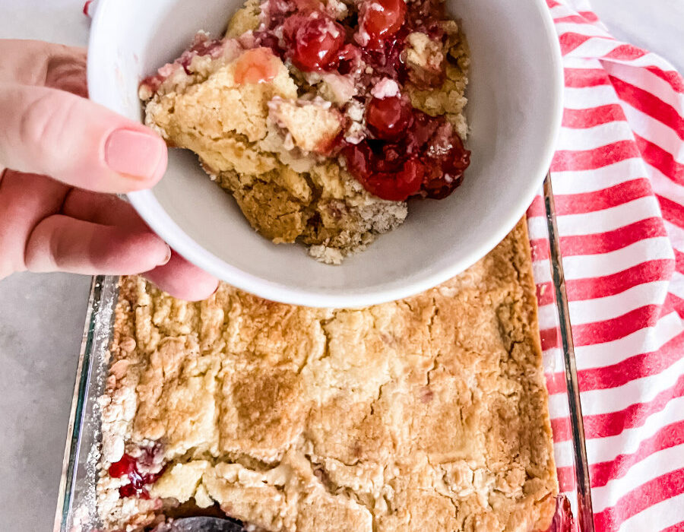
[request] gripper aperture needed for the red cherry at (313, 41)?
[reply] 0.019 m
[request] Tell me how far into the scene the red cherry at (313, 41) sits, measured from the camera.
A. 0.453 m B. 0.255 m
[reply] B. 0.255 m
